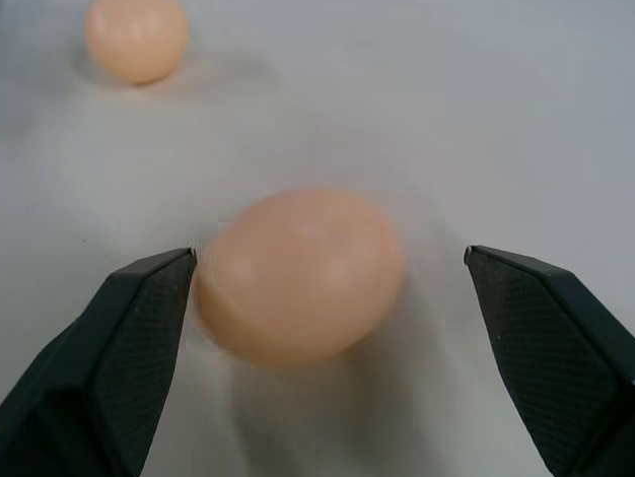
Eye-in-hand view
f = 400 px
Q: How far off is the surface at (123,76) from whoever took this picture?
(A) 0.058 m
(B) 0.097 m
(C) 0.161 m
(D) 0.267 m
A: (C)
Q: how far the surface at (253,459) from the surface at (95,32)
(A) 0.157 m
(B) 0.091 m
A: (A)
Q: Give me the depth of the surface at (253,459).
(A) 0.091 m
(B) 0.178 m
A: (A)
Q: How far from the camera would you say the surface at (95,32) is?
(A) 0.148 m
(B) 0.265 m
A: (A)
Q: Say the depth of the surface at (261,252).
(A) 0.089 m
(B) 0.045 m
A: (A)
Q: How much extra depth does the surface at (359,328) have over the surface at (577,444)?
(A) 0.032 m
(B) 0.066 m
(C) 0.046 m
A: (A)
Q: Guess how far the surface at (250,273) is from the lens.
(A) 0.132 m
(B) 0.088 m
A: (B)
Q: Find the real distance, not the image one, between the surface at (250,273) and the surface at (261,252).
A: 0.005 m
